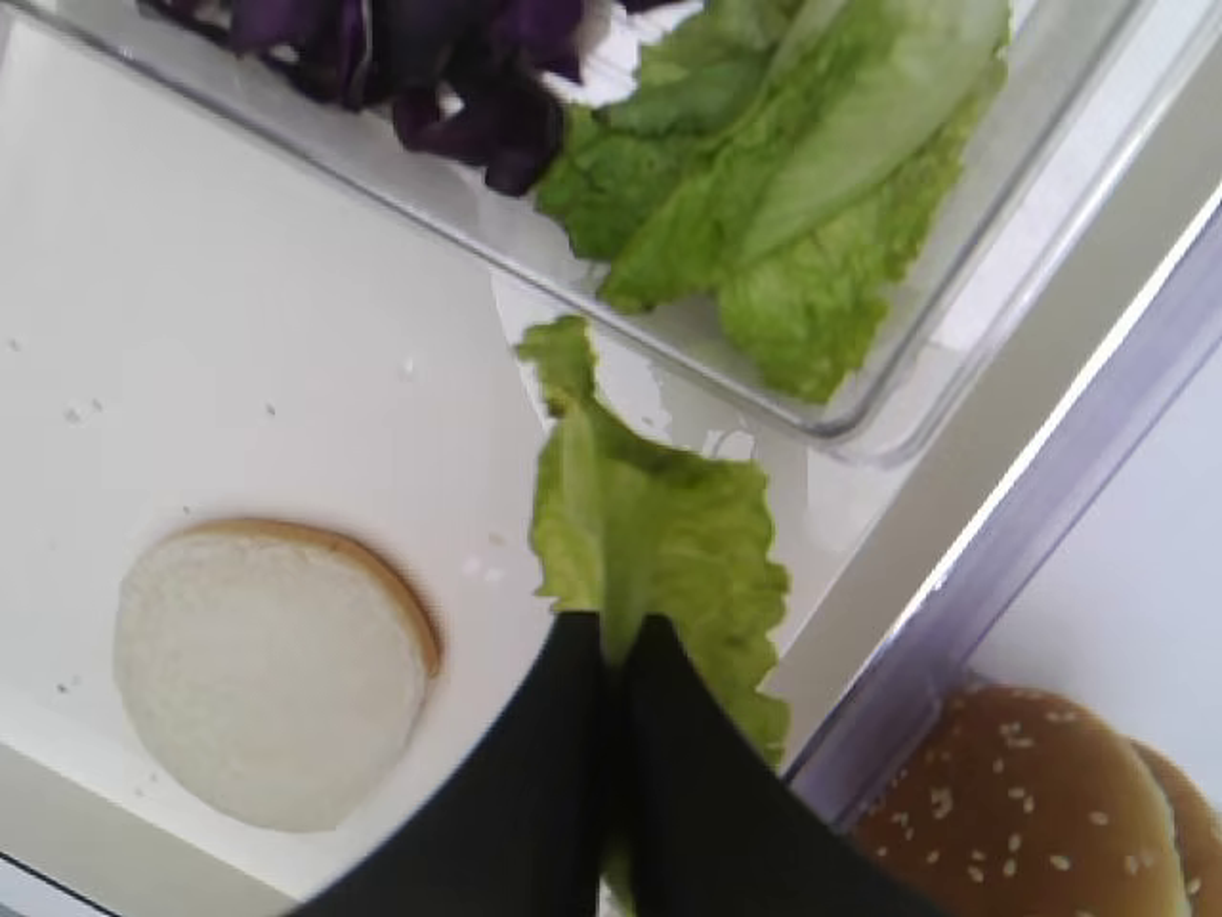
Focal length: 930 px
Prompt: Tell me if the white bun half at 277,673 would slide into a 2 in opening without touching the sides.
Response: Nope

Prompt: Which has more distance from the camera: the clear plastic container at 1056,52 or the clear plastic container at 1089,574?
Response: The clear plastic container at 1089,574

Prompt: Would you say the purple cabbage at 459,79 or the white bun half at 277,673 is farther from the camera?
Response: The white bun half

